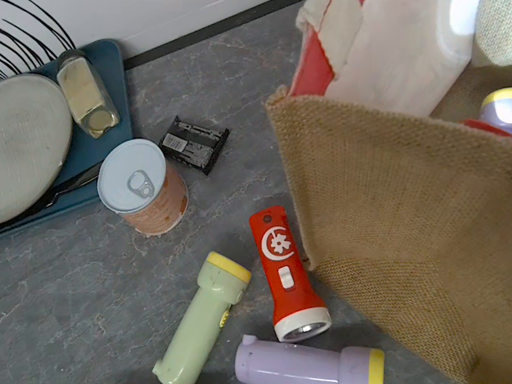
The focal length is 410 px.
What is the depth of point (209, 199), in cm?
44.8
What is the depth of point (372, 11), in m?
0.234
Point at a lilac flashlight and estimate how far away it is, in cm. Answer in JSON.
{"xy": [281, 366], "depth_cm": 34.0}
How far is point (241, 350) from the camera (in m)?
0.356
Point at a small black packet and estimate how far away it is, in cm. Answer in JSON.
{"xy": [190, 142], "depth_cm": 46.0}
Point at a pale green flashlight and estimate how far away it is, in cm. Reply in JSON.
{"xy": [223, 279], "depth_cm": 36.9}
